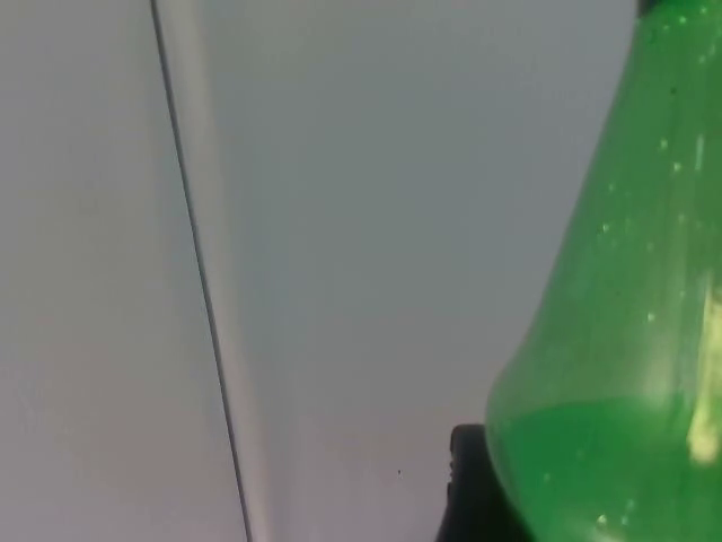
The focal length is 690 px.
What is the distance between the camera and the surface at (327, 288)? Around 39.3 centimeters.
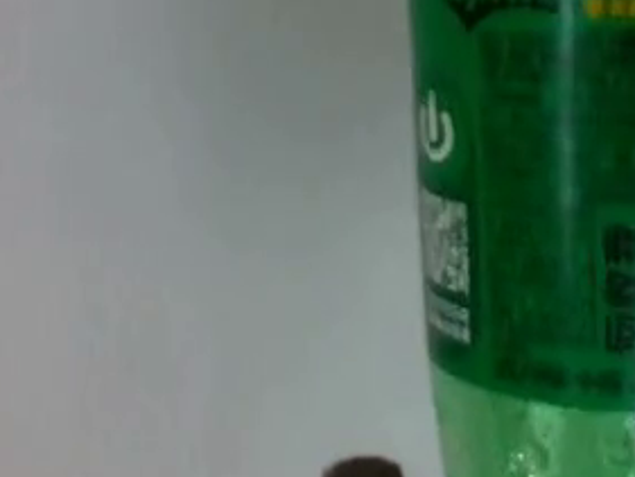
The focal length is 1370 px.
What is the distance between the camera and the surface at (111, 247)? Around 23.0 centimeters.
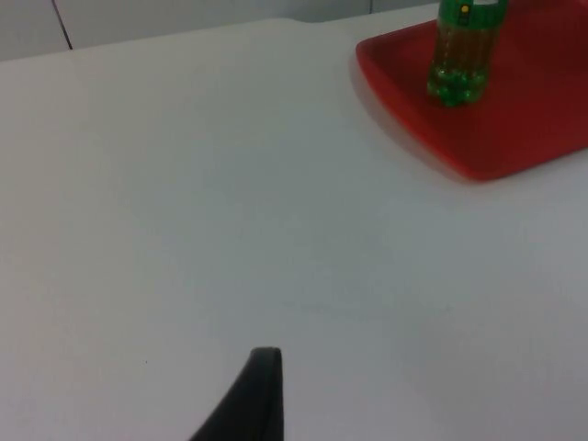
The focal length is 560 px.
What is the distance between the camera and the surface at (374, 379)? Around 41.5 centimeters.
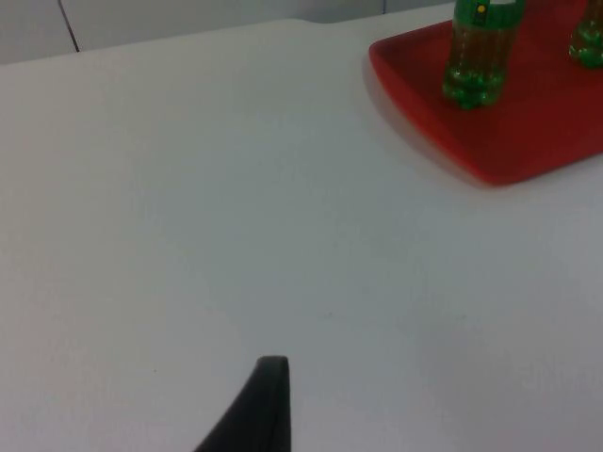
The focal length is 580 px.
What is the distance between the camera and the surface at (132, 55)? Around 70.5 centimeters.
